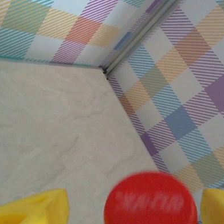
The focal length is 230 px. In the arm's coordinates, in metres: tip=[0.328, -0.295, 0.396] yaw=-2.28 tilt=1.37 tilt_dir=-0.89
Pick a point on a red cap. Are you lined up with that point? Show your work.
Red cap: pixel (151, 213)
Going straight down, the gripper lands at: (134, 200)
Error right in the picture ≈ -0.007 m, ignoring height (the point only appears right of the landing spot because of the viewpoint)
Error up in the picture ≈ -0.012 m
Picture right, in the arm's axes = (cos(yaw), sin(yaw)) = (cos(-2.28), sin(-2.28)) = (-0.651, -0.759)
Picture up, in the arm's axes = (-sin(yaw), cos(yaw)) = (0.759, -0.651)
Move = error right · picture right + error up · picture up = -0.007 · (-0.651, -0.759) + (-0.012) · (0.759, -0.651) = (-0.005, 0.013) m
New position = tip + move = (0.328, -0.295) + (-0.005, 0.013) = (0.323, -0.282) m
Length of the move = √((-0.005)² + 0.013²) = 0.014 m
Lined up (within 0.02 m)? 0.014 < 0.02, so yes
